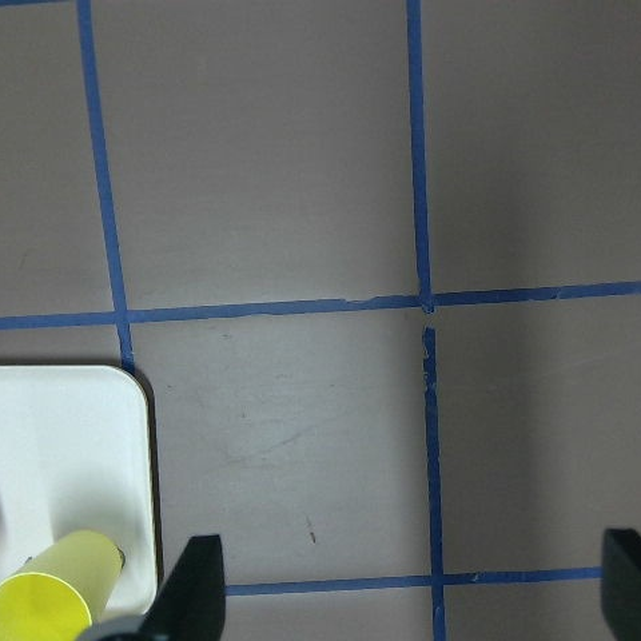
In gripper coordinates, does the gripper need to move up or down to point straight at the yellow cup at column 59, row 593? down
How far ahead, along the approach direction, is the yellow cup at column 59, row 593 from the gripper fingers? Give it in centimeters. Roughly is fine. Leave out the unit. 30
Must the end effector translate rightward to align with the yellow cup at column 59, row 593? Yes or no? no
